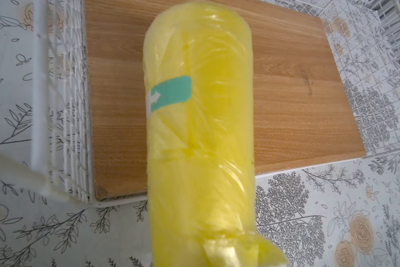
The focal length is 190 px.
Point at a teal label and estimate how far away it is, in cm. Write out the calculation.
Position in the image: (170, 93)
Endpoints: (146, 102), (191, 85)
Size in pixels = √((191 − 146)² + (102 − 85)²) = 48 px
True size ≈ 2.1 cm
Depth = focal length × true size ÷ size in pixels = 190 × 2.1 ÷ 48 = 8.3 cm
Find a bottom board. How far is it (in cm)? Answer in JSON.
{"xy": [294, 91], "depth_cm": 21.0}
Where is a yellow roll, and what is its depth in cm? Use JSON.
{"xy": [198, 134], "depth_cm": 7.1}
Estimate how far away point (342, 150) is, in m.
0.22
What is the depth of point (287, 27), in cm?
23.2
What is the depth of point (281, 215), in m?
0.18
